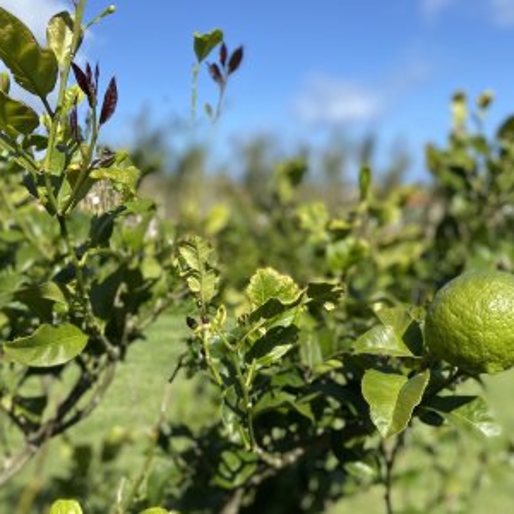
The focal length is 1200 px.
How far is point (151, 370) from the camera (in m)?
1.017
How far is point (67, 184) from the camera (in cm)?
73.4
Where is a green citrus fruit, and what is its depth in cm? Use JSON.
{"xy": [484, 321], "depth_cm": 75.5}
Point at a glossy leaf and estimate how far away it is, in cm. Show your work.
Position in the image: (47, 346)
Opposite edges: (5, 353), (88, 338)
Span in pixels = √((88 - 5)² + (353 - 338)²) = 84 px
Physical span ≈ 5.5 cm
Depth = focal length × physical span / span in pixels = 1200 × 5.5 / 84 = 78.6 cm
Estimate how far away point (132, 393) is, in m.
1.029
